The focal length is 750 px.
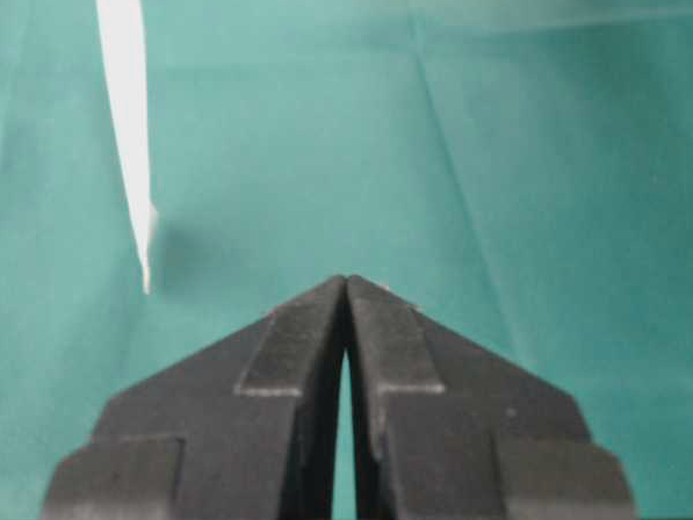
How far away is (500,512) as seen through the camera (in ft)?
0.254

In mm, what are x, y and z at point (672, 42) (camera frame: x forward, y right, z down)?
(498, 214, -143)

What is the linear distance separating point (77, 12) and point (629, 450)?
0.420m

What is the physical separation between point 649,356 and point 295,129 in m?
0.224

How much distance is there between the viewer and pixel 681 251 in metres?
0.390

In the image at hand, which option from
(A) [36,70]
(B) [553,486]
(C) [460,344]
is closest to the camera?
(B) [553,486]

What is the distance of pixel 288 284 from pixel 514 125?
17.4cm

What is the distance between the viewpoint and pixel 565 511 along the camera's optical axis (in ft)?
0.254

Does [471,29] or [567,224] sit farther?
[471,29]

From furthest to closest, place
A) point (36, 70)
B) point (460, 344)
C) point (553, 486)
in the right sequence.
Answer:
point (36, 70) → point (460, 344) → point (553, 486)

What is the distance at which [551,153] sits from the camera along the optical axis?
43.0cm

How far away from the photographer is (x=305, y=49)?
48.0 cm

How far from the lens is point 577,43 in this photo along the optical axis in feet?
1.619

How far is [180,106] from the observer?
1.449 ft

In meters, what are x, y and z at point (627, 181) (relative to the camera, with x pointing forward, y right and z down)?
(0.419, 0.155, -0.043)

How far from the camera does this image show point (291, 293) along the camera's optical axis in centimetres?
36.3

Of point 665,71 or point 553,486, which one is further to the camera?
point 665,71

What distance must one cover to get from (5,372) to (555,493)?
307mm

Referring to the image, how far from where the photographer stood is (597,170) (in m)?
0.423

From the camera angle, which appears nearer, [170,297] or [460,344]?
[460,344]

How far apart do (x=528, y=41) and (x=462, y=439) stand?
0.456 m

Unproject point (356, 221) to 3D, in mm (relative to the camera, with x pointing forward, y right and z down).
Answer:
(393, 5, -20)

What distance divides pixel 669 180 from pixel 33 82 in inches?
14.61
